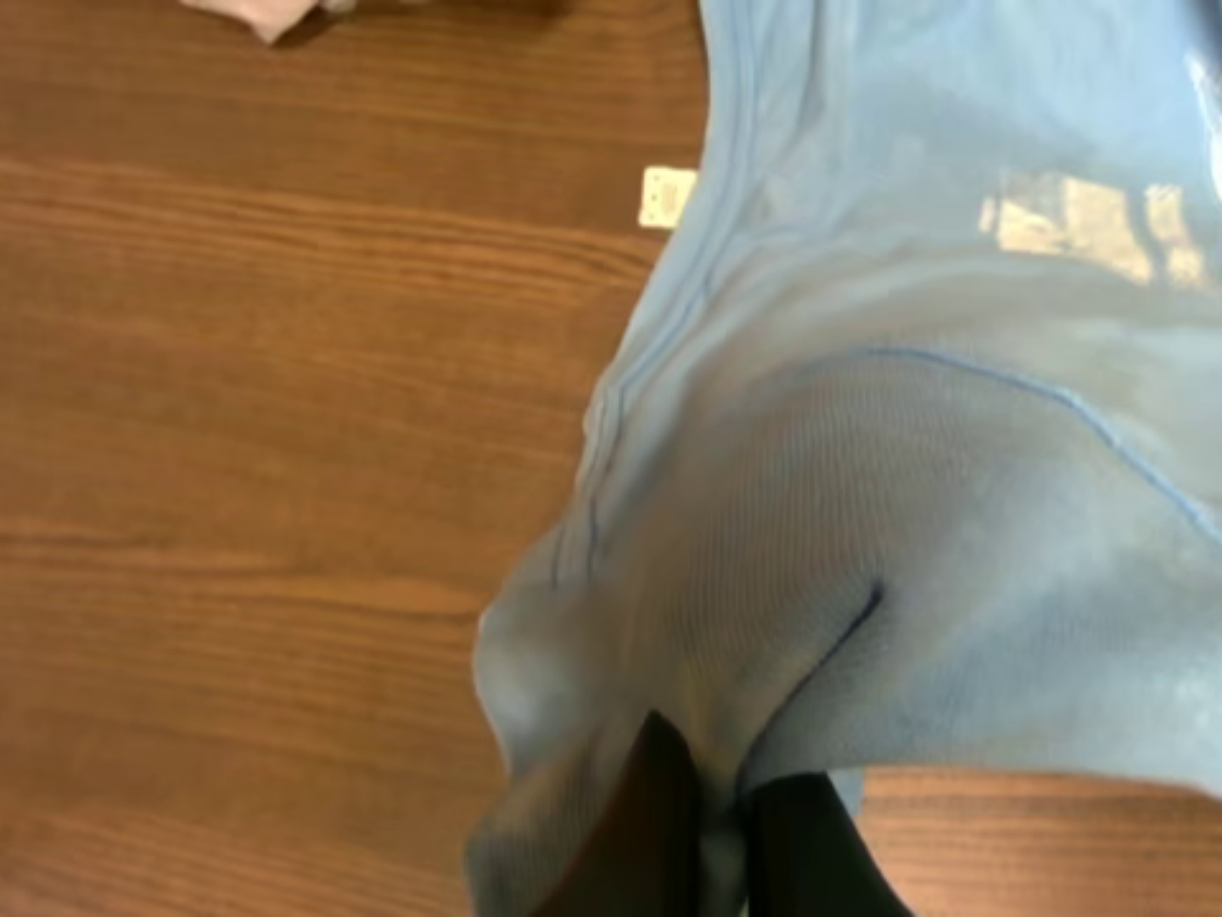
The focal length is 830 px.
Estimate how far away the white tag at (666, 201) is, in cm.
36.1
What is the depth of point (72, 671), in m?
0.367
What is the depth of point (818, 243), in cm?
34.1
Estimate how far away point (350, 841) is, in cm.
35.7
